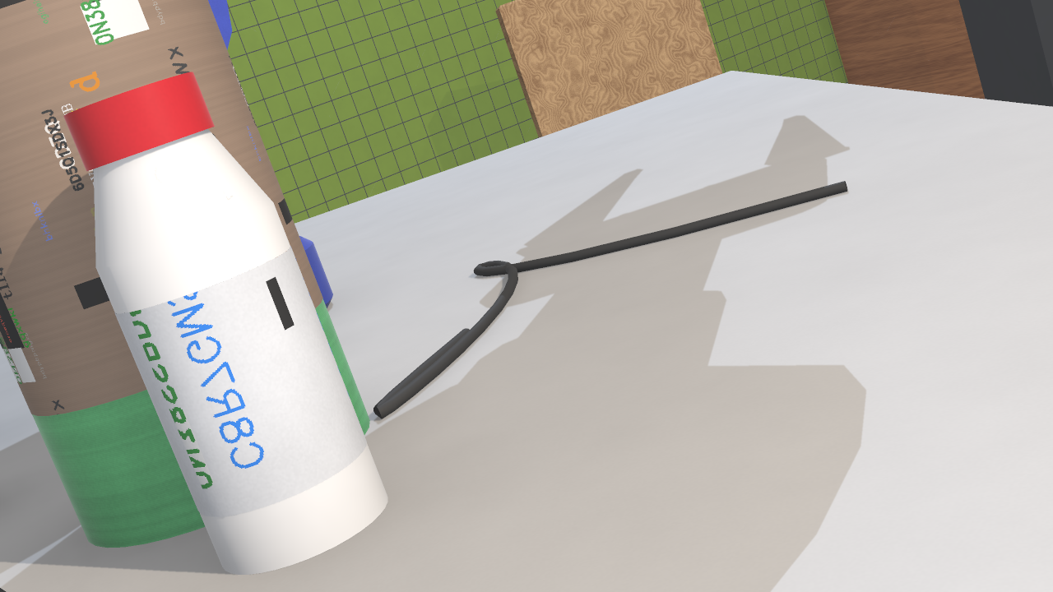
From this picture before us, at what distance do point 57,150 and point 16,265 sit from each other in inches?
1.30

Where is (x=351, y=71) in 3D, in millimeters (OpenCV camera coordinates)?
(-437, -562, 3218)

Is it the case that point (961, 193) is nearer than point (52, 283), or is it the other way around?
point (52, 283)

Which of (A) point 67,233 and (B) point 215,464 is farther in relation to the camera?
(A) point 67,233

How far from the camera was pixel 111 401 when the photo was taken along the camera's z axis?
33.4cm

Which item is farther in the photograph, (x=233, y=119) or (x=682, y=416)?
(x=233, y=119)

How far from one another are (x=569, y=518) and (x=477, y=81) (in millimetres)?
3229

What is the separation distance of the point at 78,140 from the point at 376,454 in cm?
11.9

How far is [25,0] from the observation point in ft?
1.030

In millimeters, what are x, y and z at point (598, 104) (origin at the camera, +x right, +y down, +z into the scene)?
(138, -367, 2461)

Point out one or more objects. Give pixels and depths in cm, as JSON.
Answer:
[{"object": "bottle", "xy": [224, 332], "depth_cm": 28.0}]

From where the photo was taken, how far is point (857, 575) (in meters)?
0.200

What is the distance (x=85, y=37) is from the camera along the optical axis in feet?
1.048

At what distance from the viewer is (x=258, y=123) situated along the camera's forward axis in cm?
307.6

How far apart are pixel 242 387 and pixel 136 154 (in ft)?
0.182

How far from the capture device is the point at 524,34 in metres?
2.429

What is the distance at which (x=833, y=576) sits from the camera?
7.97 inches

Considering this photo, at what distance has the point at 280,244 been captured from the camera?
0.292 meters
